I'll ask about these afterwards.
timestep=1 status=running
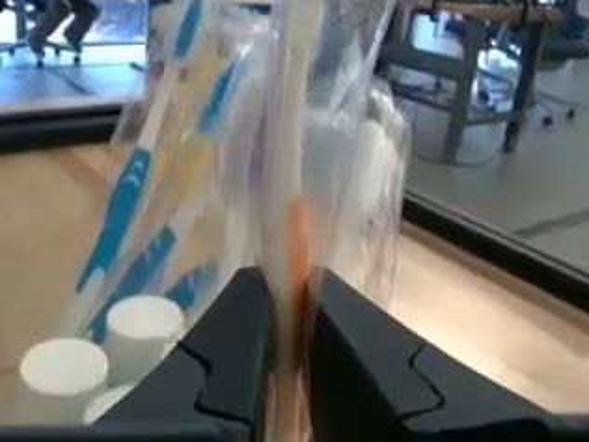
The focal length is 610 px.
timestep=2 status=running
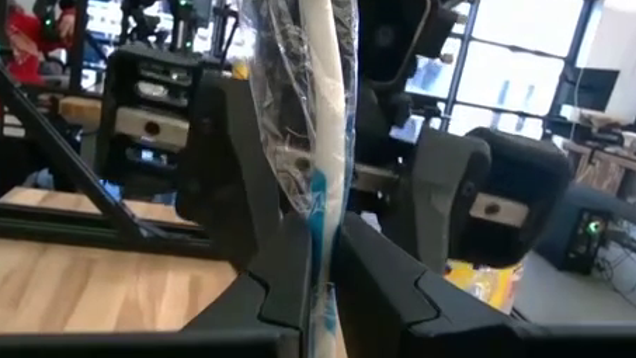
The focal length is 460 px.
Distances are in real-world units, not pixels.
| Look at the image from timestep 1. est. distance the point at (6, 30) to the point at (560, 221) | 332 centimetres |
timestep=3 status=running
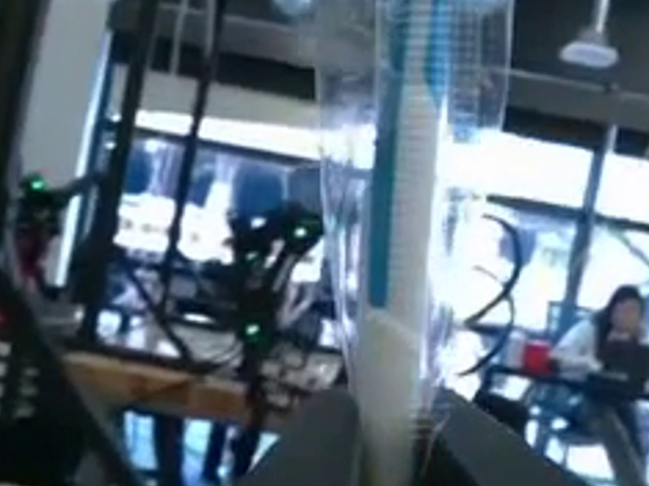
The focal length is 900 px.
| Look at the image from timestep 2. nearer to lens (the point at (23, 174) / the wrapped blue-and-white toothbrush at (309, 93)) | the wrapped blue-and-white toothbrush at (309, 93) |
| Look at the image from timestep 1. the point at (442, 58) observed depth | 327 centimetres |
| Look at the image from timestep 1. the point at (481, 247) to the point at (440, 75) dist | 302 centimetres |
